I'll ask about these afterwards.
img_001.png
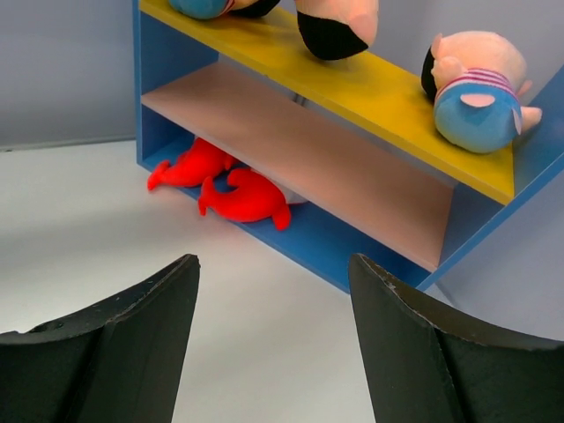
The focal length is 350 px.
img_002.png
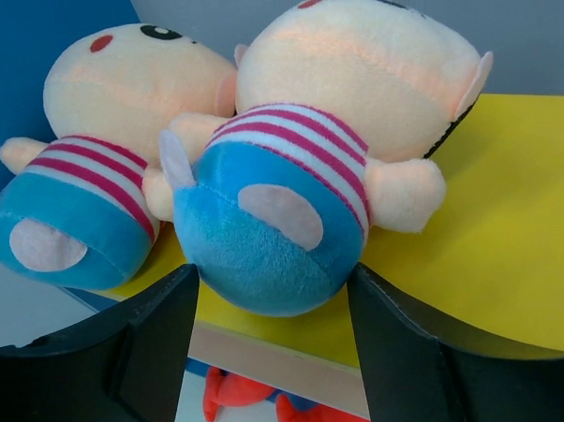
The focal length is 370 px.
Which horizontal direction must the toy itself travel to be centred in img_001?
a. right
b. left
b

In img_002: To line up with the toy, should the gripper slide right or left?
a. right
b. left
b

